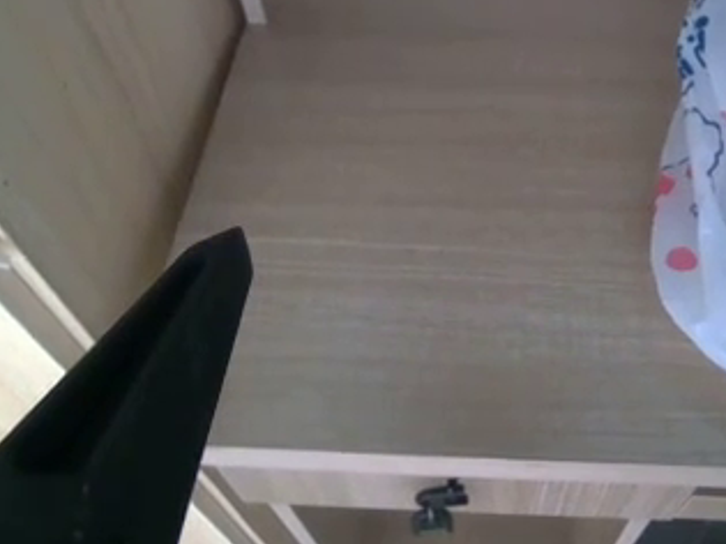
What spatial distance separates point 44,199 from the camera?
36.9 cm

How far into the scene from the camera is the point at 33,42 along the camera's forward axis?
35.2cm

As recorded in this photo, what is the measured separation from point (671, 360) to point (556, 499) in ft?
0.402

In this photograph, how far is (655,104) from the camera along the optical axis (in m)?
0.480

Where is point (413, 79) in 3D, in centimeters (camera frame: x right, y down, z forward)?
(3.3, -12.6, 51.0)

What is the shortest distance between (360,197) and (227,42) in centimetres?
16.4

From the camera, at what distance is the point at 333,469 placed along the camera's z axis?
1.255 ft

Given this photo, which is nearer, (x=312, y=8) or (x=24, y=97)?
(x=24, y=97)

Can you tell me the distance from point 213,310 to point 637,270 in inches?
13.36

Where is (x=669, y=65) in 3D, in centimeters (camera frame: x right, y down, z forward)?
(20.6, -13.9, 49.9)

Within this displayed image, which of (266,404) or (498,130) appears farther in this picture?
(498,130)

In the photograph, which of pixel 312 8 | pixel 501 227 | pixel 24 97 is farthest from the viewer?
pixel 312 8

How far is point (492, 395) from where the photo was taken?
37.5cm

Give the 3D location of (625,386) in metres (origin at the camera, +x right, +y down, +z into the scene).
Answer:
(0.131, 0.058, 0.371)

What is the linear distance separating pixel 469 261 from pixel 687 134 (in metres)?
0.138

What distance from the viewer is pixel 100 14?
399mm

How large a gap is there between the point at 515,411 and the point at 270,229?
0.573 feet

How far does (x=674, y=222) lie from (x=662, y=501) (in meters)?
0.169

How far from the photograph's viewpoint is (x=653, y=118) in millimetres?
473

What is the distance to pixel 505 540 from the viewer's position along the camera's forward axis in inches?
34.34

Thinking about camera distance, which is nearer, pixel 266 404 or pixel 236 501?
pixel 266 404

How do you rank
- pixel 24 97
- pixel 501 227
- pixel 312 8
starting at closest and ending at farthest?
1. pixel 24 97
2. pixel 501 227
3. pixel 312 8

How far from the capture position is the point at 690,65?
41.5 cm
